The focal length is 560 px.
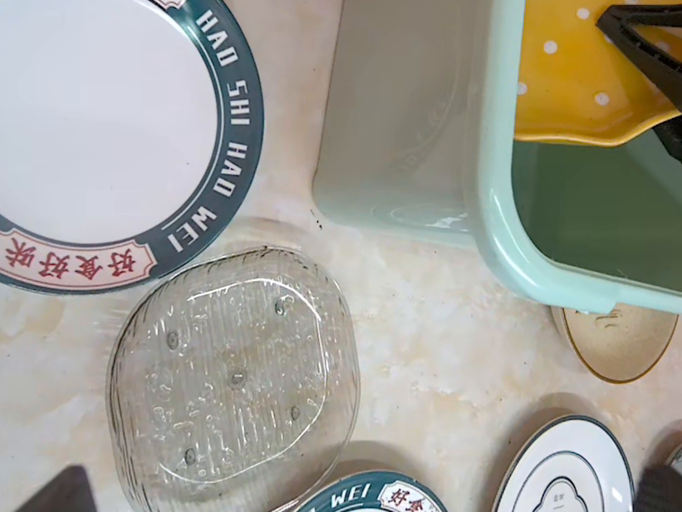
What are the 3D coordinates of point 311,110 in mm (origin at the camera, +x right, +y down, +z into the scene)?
(-20, -92, 365)

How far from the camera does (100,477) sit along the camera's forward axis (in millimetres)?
321

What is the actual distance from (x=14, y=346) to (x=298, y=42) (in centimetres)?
22.7

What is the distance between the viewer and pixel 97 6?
29.5 centimetres

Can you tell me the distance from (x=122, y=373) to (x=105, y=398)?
14 mm

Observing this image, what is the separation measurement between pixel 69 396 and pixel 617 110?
0.330 m

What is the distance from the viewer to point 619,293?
9.25 inches

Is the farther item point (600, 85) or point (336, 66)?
point (336, 66)

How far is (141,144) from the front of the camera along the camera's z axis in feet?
1.027

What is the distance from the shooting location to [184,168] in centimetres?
32.4

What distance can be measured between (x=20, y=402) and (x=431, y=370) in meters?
0.260

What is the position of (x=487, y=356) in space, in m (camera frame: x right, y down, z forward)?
(0.117, 0.072, 0.453)

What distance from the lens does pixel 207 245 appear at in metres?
0.321

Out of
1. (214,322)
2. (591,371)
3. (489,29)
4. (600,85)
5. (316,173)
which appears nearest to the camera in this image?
(489,29)

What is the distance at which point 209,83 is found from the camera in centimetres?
32.6

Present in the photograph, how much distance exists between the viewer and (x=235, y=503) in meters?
0.358

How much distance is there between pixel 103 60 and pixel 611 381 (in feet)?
1.465

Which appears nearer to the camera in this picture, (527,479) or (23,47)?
(23,47)

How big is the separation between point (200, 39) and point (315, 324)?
0.591 ft

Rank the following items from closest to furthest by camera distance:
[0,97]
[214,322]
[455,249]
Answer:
[0,97] < [214,322] < [455,249]

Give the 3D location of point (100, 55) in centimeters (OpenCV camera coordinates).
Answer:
(-13.1, -10.3, 29.9)

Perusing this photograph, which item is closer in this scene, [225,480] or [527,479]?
[225,480]

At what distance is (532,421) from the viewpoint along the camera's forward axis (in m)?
0.481
